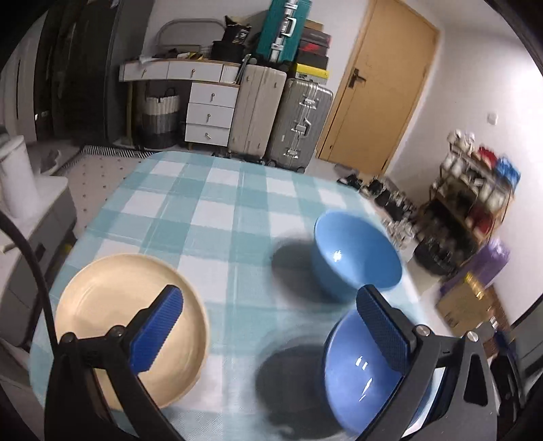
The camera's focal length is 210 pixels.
- Locate a teal-checked tablecloth and estimate the distance from the camera (centimetres). Don't guess: give "NOT_FOUND" if it isn't shown.
- (210, 210), 40.2 centimeters
- Is point (182, 176) farther from the camera than point (262, 383), or is it the other way around? Answer in a sentence.
- Of point (182, 176) and point (262, 383), the one with the larger depth is point (182, 176).
- How much distance separates the camera from the darker blue bowl? In centimetres, please. Answer in a sentence. Don't guess: give "NOT_FOUND" if it isn't shown.
- The darker blue bowl sits 20.7 centimeters from the camera.
- Point to the light blue bowl, then give the depth in centimetres. Don't guess: give "NOT_FOUND" if it isn't shown.
- (356, 251), 37.1 centimeters
- Distance, point (178, 267) to point (168, 129)? In centimetres, please. Answer in a sentence.
- A straight line from point (178, 267) to point (168, 129) would be 153.0 centimeters long.
